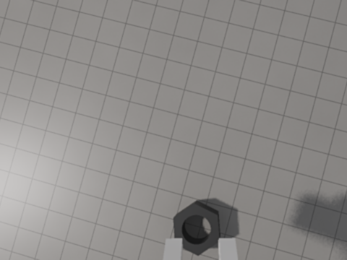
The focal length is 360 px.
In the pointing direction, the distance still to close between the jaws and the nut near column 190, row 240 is 5.3 centimetres.
